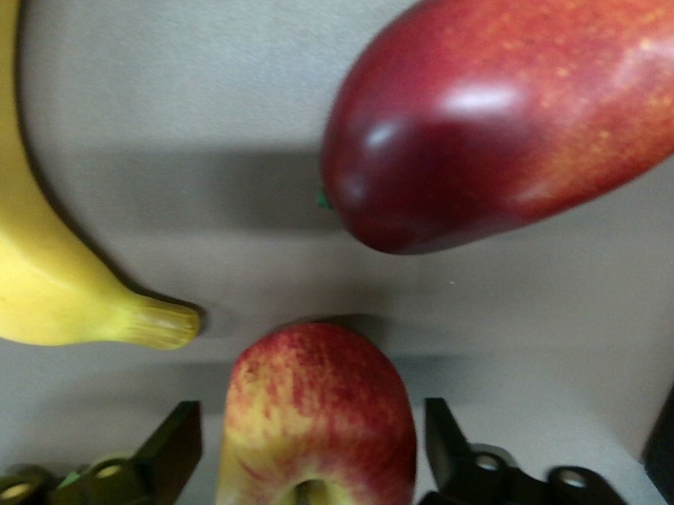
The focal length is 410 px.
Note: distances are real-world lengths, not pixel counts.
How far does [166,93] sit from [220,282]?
0.069 m

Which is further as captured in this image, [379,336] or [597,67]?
[379,336]

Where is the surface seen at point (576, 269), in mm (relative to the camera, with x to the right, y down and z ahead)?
(95, 5, 162)

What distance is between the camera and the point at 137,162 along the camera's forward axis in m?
0.140

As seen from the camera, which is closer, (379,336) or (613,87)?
(613,87)

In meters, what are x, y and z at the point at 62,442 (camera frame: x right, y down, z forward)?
(-0.126, 0.084, 0.184)

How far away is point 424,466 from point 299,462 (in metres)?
0.111

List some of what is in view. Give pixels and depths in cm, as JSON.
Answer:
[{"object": "apple", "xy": [506, 116], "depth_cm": 8.5}]

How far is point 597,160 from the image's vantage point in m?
0.091

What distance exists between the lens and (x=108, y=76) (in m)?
0.129

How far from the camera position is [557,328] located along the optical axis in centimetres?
17.2

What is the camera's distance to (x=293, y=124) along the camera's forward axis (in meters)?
0.137

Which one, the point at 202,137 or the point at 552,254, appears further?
the point at 552,254

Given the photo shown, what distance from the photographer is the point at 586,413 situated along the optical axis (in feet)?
0.626

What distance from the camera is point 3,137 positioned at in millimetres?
123

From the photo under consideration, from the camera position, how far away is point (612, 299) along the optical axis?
0.551 ft

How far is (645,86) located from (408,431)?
0.109 m

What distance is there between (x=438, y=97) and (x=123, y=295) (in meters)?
0.124
